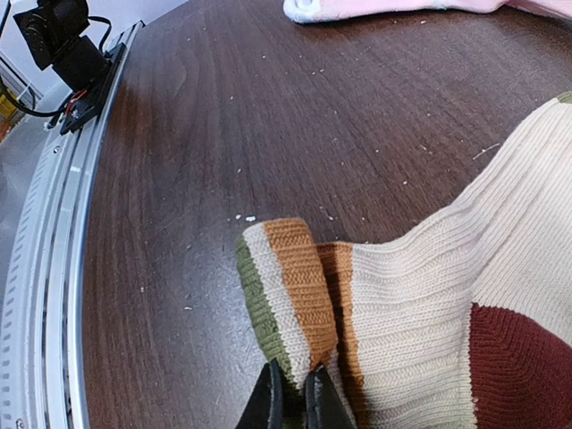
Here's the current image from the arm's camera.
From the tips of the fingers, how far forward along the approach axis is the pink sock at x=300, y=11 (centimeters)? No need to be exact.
20 cm
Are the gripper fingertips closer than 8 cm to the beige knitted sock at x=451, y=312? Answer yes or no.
yes
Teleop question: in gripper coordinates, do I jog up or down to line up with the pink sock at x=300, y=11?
up
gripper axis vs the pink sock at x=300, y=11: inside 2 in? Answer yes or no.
no
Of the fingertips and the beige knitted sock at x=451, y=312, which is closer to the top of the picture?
the beige knitted sock at x=451, y=312
